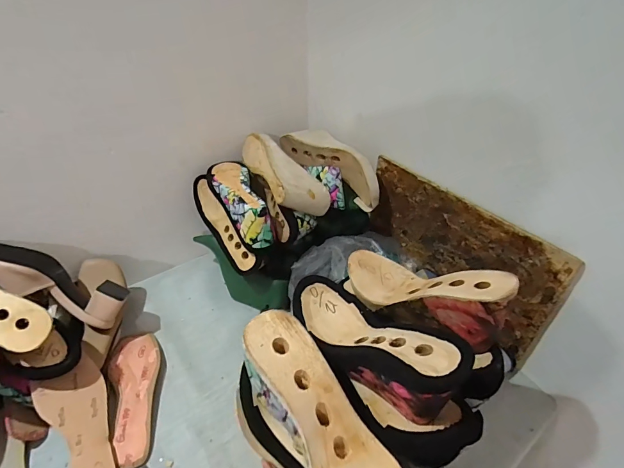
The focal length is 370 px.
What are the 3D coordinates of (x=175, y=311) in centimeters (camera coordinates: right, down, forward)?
(-27.1, 15.4, 74.3)

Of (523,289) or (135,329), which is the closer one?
(523,289)

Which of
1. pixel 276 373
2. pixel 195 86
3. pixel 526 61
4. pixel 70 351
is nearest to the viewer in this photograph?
pixel 276 373

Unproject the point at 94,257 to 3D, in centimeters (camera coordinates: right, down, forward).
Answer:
(-41.5, 4.5, 71.1)

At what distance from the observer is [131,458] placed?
52.7 cm

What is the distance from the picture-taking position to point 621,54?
327 mm

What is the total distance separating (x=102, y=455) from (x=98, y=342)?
18.0cm

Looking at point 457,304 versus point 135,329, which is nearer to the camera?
point 457,304

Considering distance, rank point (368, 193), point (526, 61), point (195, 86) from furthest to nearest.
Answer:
point (195, 86)
point (368, 193)
point (526, 61)

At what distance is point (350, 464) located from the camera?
32.8 centimetres

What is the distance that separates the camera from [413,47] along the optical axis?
589 mm

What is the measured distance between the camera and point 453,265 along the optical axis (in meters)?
0.66

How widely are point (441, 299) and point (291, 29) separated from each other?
0.64 m

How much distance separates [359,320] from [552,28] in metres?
0.38

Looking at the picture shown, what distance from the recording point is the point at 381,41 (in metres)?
0.63

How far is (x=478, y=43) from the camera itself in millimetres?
495

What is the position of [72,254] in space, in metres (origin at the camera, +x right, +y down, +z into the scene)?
(-0.443, 0.037, 0.691)

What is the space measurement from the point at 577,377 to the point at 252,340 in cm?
57.6

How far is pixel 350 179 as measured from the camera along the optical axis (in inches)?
29.30

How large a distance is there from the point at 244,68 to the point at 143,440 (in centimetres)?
70.6

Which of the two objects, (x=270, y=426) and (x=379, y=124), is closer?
(x=270, y=426)

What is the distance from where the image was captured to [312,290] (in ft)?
1.58

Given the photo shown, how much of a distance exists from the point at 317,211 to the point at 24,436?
1.821 ft
